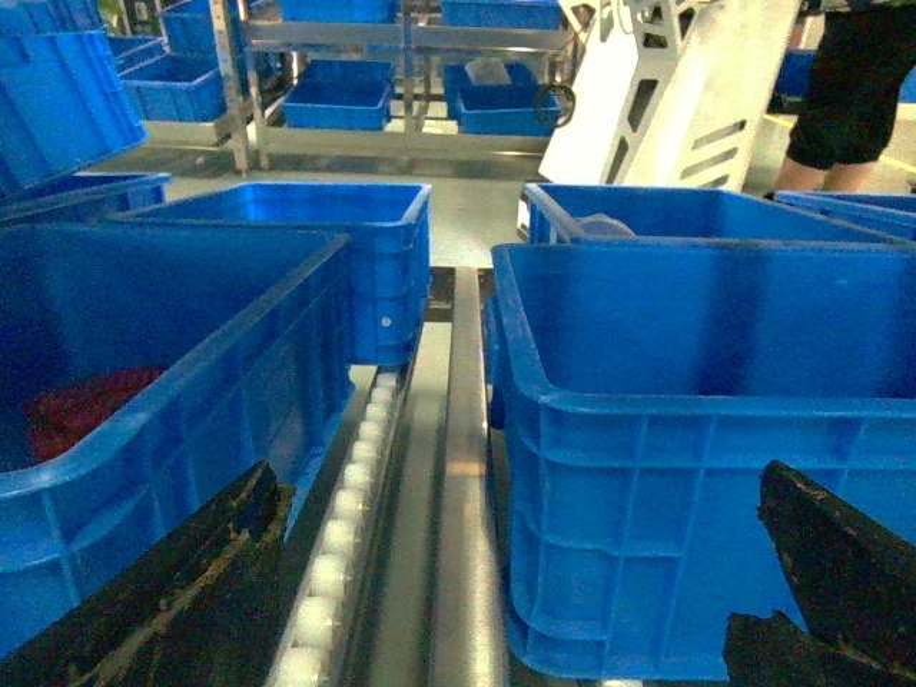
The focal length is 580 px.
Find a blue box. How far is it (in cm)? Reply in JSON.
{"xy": [608, 473], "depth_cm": 24.8}
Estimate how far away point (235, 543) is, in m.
0.08
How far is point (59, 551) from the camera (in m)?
0.18
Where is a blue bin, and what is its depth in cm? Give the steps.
Pixel: (67, 118)
Endpoints: (64, 35), (73, 172)
Size in pixels = sqrt((73 - 64)^2 + (172 - 35)^2) = 137 px
Physical size ≈ 19.3 cm
Distance = focal length * physical size / size in pixels = 580 * 19.3 / 137 = 81.7 cm
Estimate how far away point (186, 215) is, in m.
0.78
